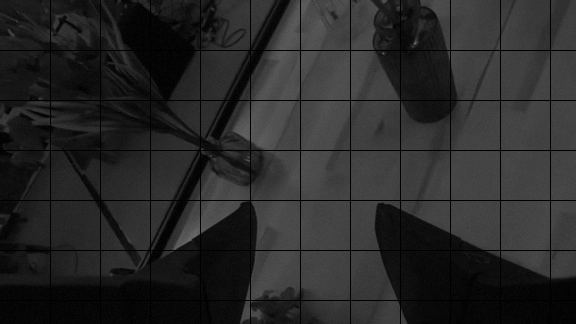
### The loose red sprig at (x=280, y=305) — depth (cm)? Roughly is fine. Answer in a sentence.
Looking through the camera, the loose red sprig at (x=280, y=305) is about 30 centimeters away.

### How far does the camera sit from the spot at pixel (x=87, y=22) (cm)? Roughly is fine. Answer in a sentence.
The spot at pixel (x=87, y=22) appears at a camera distance of 18 centimeters.

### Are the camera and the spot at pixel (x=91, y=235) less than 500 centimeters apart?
Yes.

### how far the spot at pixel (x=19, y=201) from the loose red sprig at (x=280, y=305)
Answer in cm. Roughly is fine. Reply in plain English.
Straight-line distance, the spot at pixel (x=19, y=201) to the loose red sprig at (x=280, y=305): 508 centimeters.

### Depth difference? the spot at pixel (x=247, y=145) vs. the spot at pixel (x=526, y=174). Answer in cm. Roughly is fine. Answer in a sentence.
The extra depth of the spot at pixel (x=247, y=145) over the spot at pixel (x=526, y=174) is 17 centimeters.

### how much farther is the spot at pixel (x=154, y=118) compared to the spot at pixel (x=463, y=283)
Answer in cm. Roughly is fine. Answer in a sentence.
The front-to-back separation from the spot at pixel (x=463, y=283) back to the spot at pixel (x=154, y=118) is 22 centimeters.

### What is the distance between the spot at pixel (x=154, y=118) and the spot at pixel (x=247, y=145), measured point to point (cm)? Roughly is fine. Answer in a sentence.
A straight line from the spot at pixel (x=154, y=118) to the spot at pixel (x=247, y=145) would be 15 centimeters long.

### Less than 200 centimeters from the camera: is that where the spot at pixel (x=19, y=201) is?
No.

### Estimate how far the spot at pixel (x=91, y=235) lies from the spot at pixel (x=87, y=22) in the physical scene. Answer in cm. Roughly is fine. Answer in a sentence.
The vector from the spot at pixel (x=87, y=22) to the spot at pixel (x=91, y=235) has a length of 303 centimeters.

